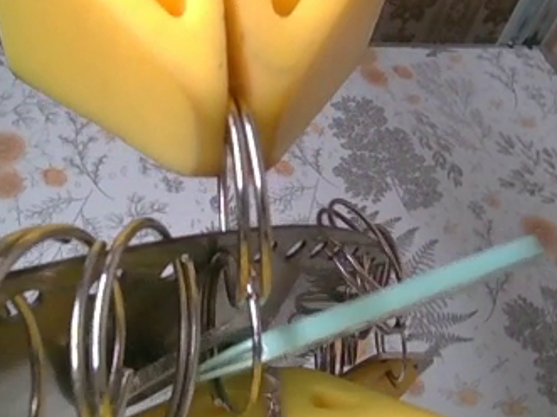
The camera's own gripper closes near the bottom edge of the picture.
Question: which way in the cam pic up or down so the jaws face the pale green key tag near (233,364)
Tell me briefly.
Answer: Looks like up.

